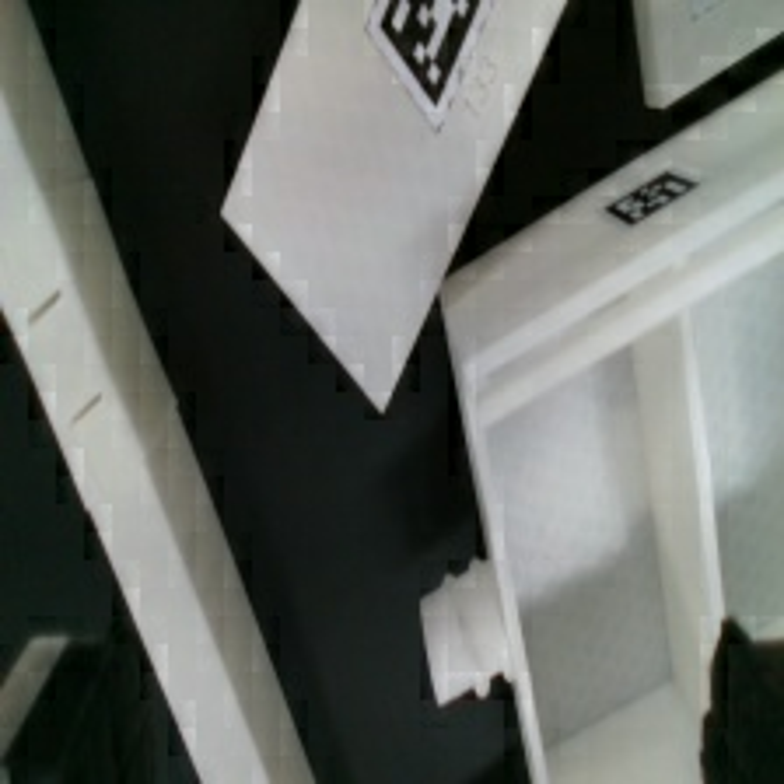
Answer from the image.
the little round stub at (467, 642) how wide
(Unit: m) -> 0.024 m
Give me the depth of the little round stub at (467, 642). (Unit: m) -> Estimated at 0.178 m.
